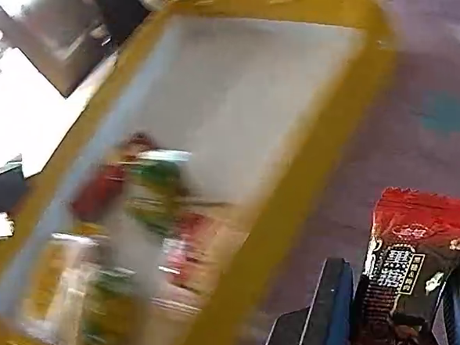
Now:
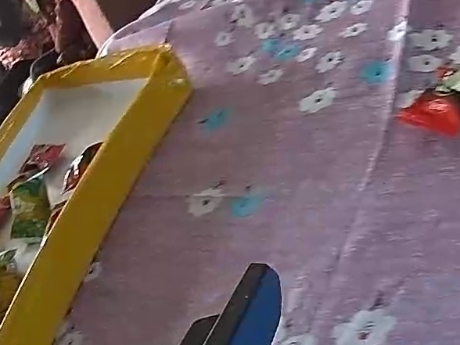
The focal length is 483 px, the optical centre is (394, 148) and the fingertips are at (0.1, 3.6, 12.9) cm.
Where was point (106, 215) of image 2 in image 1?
[282, 247]
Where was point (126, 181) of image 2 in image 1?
[313, 193]
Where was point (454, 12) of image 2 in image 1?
out of view
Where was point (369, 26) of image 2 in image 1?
out of view
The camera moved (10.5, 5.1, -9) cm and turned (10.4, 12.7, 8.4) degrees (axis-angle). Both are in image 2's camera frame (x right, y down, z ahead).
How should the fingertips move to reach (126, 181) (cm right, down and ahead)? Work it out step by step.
Same point in image 1: (313, 193)
Lens distortion: large, but it mostly cancels out here
Without the rotation = (313, 193) rotated by (-10.4, -12.7, -8.4) degrees = (207, 311)
Parallax in y = 311 - 181 = 130 px
Pixels from centre = 311 - 148 = 163 px
Depth = (focal length * move down - pixels from centre * move ahead) / parallax = (483 * 5.1 - 163 * (-9)) / 130 = (2463.3 - (-1467)) / 130 = 3930.3 / 130 = 30.2 cm
Right of the camera ≈ -18.9 cm
Down from the camera ≈ 2.4 cm
Offset = (right, down, depth) - fingertips = (-18.9, 2.4, 30.2) - (0.1, 3.6, 12.9) = (-19.0, -1.2, 17.3) cm
Between the fingers? no
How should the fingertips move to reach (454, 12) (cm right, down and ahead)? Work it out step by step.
Same point in image 1: out of view, so can't triangulate
Depth by eye ≈ 33.5 cm
Right of the camera ≈ 4.3 cm
Down from the camera ≈ -9.7 cm
Offset = (right, down, depth) - fingertips = (4.3, -9.7, 33.5) - (0.1, 3.6, 12.9) = (4.2, -13.3, 20.6) cm
Between the fingers? no
